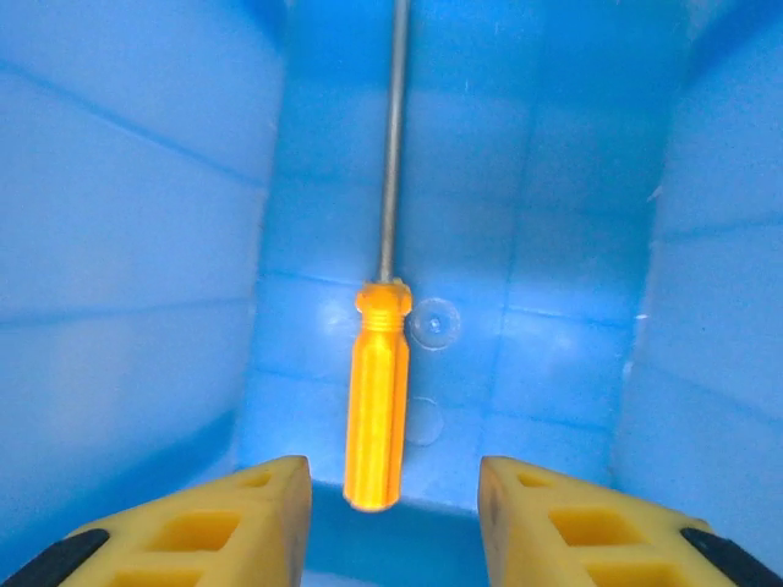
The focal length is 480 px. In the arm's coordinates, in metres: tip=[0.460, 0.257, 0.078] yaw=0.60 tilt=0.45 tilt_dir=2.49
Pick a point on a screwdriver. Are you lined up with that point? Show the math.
Screwdriver: at (382, 355)
Going straight down, the gripper lands at: (423, 401)
Offset right in the image ≈ -0.011 m
Offset up in the image ≈ 0.018 m
Image right, in the arm's axes = (cos(yaw), sin(yaw)) = (cos(0.60), sin(0.60)) = (0.825, 0.565)
Image up, in the arm's axes = (-sin(yaw), cos(yaw)) = (-0.565, 0.825)
Move = offset right × image right + offset up × image up = -0.011 × (0.825, 0.565) + 0.018 × (-0.565, 0.825) = (-0.019, 0.009) m
New position = tip + move = (0.460, 0.257) + (-0.019, 0.009) = (0.441, 0.266) m
Distance to move = √((-0.019)² + 0.009²) = 0.021 m
Lined up (within 0.02 m)? 0.021 ≥ 0.02, so no
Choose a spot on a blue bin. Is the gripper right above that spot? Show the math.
Blue bin: at (591, 243)
Going straight down, the gripper lands at: (423, 401)
Offset right in the image ≈ 0.053 m
Offset up in the image ≈ 0.051 m
Image right, in the arm's axes = (cos(yaw), sin(yaw)) = (cos(0.60), sin(0.60)) = (0.825, 0.565)
Image up, in the arm's axes = (-sin(yaw), cos(yaw)) = (-0.565, 0.825)
Move = offset right × image right + offset up × image up = 0.053 × (0.825, 0.565) + 0.051 × (-0.565, 0.825) = (0.015, 0.072) m
New position = tip + move = (0.460, 0.257) + (0.015, 0.072) = (0.475, 0.329) m
Distance to move = √(0.015² + 0.072²) = 0.074 m
Lined up (within 0.02 m)? 0.074 ≥ 0.02, so no
